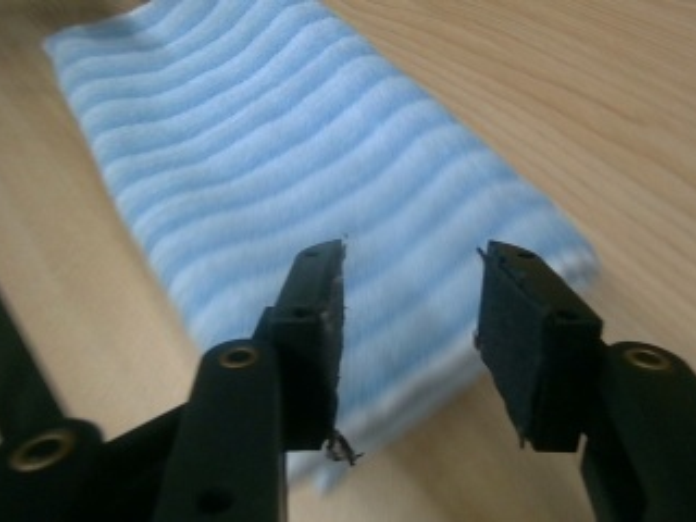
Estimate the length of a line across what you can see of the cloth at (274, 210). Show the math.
True size: about 14.6 cm
Edges: (184, 313), (398, 70)
Size in the image = sqrt((398 - 184)^2 + (313 - 70)^2) = 324 px
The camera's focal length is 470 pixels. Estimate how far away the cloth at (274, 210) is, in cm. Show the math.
Depth = focal length * true size / size in the image = 470 * 14.6 / 324 = 21.2 cm
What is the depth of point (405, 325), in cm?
16.8
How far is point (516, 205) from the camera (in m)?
0.18
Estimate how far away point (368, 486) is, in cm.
15.6
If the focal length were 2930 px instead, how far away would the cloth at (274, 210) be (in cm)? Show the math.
Depth = focal length * true size / size in the image = 2930 * 14.6 / 324 = 132.0 cm
